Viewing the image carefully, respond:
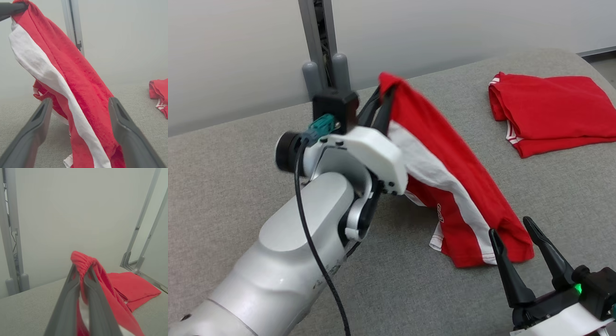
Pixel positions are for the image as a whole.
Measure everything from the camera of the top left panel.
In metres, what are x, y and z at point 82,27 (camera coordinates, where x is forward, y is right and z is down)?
(0.702, -0.007, -0.278)

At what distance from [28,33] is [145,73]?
700 mm

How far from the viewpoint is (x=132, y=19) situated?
666 millimetres

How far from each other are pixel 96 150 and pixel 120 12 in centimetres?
65.9

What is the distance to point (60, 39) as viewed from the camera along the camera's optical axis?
21.3cm

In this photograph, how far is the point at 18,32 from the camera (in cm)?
18.6

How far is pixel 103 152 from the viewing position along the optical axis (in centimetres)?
16.5

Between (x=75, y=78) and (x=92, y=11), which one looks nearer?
(x=75, y=78)

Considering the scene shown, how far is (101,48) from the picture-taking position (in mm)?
733

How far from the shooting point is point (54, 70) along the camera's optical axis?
16.8 cm

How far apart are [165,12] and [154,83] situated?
45.1 cm

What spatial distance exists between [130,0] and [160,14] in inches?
5.96

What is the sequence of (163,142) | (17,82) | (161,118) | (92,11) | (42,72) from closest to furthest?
(42,72)
(163,142)
(161,118)
(92,11)
(17,82)

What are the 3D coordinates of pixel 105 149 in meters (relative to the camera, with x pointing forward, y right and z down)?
(0.171, 0.027, 0.082)

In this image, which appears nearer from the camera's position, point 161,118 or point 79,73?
point 79,73

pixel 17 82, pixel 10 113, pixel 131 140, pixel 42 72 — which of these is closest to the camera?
pixel 131 140

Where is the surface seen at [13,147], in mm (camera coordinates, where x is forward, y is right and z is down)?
(63, -33, 30)

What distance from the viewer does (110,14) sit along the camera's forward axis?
2.194 feet

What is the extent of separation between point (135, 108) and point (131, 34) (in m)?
0.480

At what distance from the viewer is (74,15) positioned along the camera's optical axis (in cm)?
68.3

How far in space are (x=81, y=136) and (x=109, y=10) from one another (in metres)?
0.647

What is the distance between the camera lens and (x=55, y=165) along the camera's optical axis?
0.220 meters

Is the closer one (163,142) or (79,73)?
(79,73)
